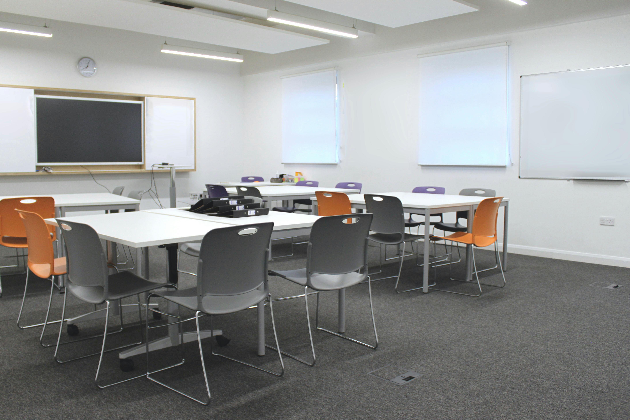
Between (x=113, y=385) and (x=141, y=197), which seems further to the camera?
(x=141, y=197)

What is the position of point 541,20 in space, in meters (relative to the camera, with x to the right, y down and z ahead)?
(2.74, -2.29, 5.77)

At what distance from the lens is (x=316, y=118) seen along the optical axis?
857cm

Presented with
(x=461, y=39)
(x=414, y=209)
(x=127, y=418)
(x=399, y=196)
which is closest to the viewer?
(x=127, y=418)

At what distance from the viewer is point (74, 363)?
2775 millimetres

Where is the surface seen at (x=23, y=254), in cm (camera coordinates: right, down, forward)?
(-370, 56, 604)

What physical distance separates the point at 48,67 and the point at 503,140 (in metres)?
6.97

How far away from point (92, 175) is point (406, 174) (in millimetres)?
5277

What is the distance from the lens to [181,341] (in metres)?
2.75

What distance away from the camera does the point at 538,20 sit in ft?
19.0

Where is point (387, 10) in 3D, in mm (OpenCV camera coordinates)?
(886, -2448, 5839)

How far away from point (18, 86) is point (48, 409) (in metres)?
6.59

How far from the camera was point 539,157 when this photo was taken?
5917mm

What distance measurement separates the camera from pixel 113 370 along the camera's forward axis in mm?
2667

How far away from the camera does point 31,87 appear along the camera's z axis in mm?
7346

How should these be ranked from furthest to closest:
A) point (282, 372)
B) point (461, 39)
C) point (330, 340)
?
point (461, 39) > point (330, 340) > point (282, 372)

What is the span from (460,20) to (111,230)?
5.62 metres

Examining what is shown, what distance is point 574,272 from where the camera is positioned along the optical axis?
16.8 ft

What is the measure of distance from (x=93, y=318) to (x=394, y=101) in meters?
5.48

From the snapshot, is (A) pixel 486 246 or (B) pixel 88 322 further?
(A) pixel 486 246

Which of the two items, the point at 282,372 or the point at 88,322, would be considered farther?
the point at 88,322

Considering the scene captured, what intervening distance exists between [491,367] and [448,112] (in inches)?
185

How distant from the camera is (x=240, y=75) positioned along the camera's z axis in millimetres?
9930
